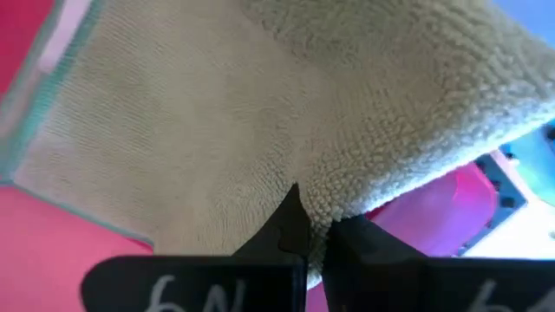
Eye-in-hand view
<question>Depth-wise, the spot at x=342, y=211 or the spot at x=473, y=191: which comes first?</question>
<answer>The spot at x=342, y=211.</answer>
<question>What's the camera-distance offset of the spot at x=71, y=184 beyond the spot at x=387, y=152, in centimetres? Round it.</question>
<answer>Close to 8cm.</answer>
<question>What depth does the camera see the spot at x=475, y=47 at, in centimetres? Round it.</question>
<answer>7cm.</answer>
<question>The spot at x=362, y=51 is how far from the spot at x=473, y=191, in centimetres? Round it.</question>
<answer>approx 12cm</answer>
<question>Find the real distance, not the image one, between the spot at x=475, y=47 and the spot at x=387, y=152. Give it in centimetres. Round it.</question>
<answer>About 4cm.</answer>
